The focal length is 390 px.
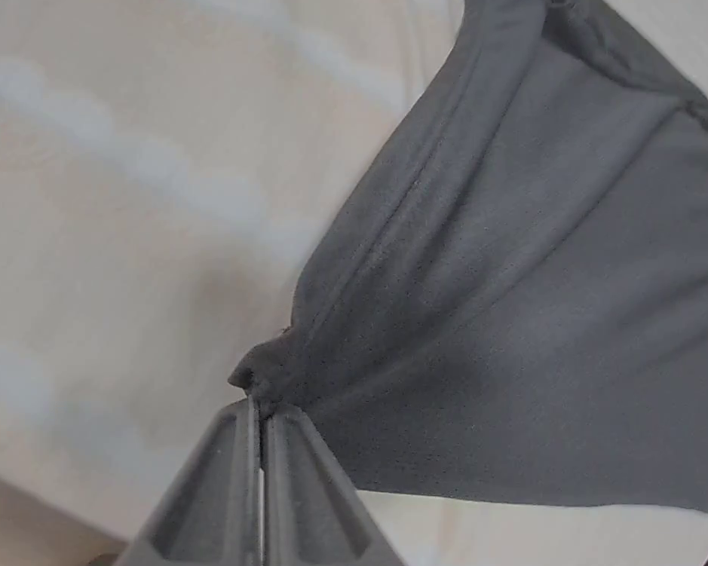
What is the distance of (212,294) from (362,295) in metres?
0.045

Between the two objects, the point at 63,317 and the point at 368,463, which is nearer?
the point at 63,317

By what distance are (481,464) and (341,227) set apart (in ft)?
0.335

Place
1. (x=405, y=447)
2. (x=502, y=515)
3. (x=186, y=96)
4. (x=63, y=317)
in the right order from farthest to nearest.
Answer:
(x=502, y=515)
(x=405, y=447)
(x=186, y=96)
(x=63, y=317)

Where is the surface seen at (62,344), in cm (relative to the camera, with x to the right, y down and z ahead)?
(-7.6, 2.0, 8.7)

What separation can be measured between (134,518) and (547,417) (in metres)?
0.155

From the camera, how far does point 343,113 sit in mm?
134

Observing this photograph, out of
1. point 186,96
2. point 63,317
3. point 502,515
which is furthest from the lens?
point 502,515

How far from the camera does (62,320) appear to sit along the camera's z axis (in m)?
0.088

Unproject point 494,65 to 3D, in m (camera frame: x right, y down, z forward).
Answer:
(0.069, -0.096, 0.162)

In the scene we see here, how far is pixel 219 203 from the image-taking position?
0.111 meters

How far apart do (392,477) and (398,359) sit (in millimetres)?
41

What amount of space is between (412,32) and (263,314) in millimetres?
140

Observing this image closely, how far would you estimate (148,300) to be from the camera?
0.325 ft

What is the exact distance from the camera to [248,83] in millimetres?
120

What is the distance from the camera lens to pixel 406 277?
0.129 meters

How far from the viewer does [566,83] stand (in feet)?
0.632

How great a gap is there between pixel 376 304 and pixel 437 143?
6.4 centimetres

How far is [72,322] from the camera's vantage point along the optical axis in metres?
0.089

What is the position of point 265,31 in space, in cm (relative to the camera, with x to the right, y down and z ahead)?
(-3.0, -9.5, 12.5)

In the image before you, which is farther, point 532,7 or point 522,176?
point 532,7

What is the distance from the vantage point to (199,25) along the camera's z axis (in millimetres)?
115

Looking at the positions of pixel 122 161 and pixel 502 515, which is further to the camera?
pixel 502 515
